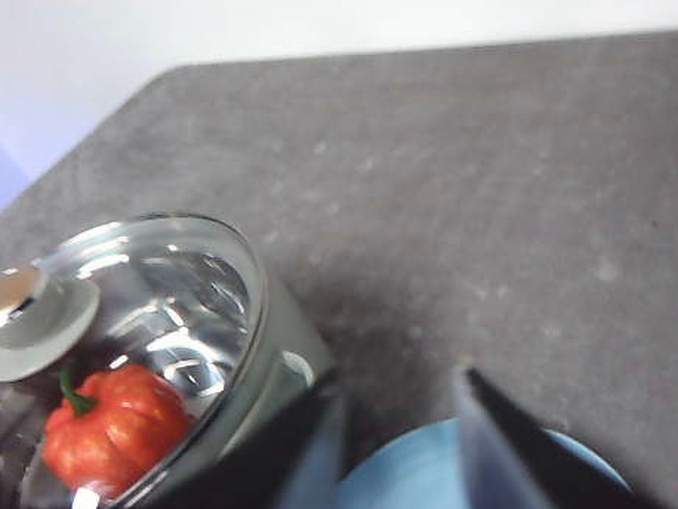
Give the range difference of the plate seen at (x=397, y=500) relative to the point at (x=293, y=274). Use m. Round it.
-0.20
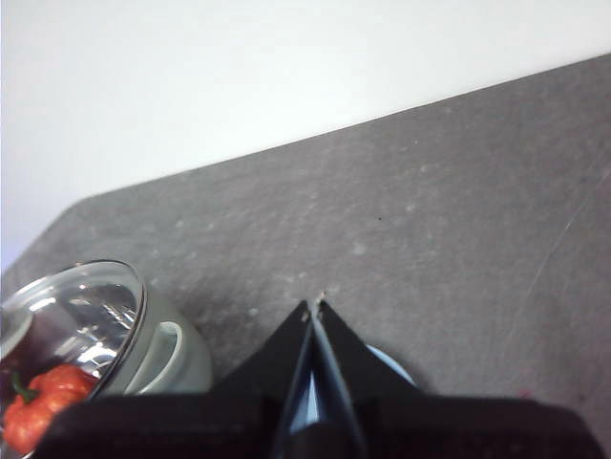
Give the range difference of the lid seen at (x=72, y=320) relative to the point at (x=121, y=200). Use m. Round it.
-0.49
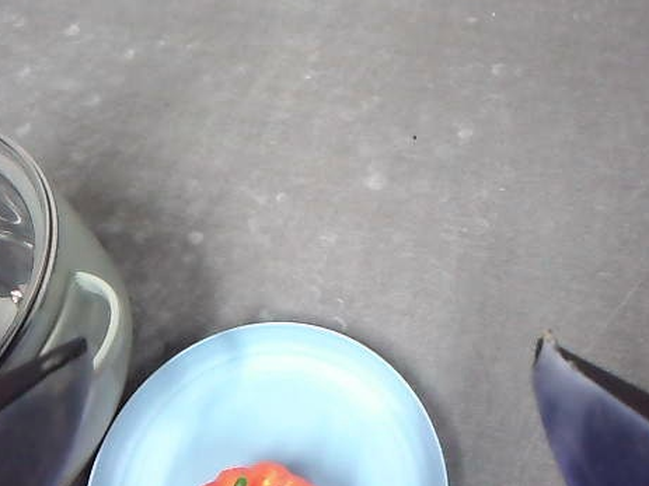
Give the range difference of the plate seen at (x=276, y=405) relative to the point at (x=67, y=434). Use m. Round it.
0.28
